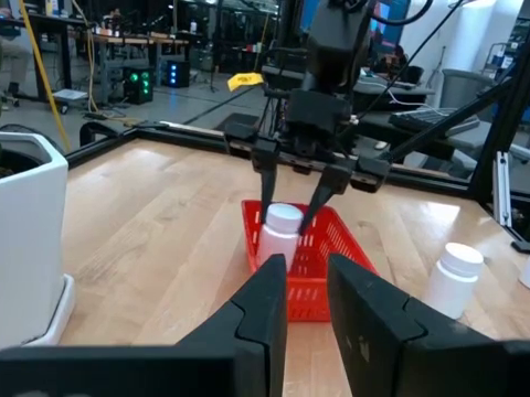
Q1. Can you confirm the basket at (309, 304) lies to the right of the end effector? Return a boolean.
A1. True

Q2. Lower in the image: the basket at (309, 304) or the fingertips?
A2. The basket at (309, 304)

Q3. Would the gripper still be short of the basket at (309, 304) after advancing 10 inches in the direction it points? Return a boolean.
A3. False

